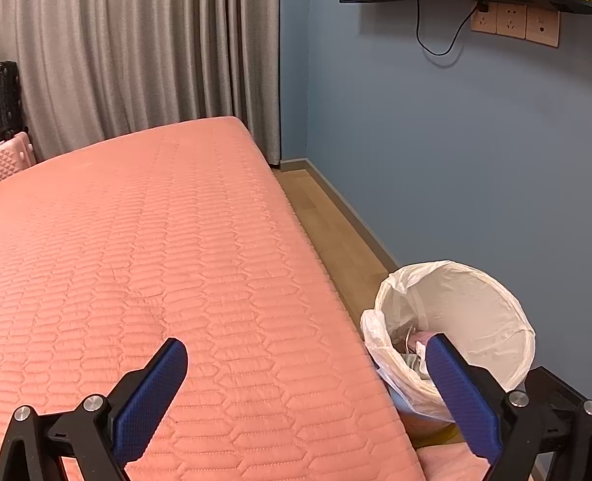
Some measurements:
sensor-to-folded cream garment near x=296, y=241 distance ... Not in view
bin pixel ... x=460, y=275
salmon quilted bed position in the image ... x=129, y=275
